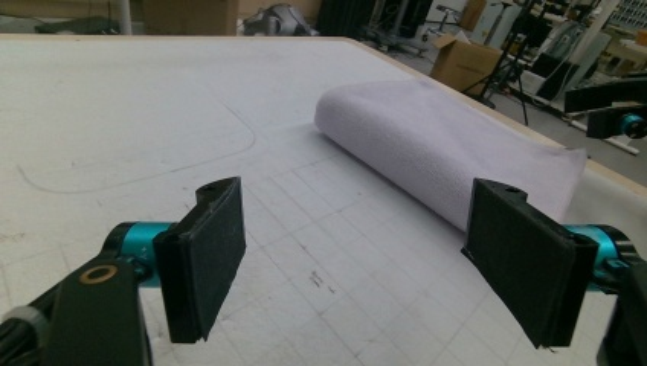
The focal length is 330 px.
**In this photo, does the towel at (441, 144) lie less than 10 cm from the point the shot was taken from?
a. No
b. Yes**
a

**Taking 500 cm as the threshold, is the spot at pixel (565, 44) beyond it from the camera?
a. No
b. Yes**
a

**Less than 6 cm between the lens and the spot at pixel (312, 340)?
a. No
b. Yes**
a

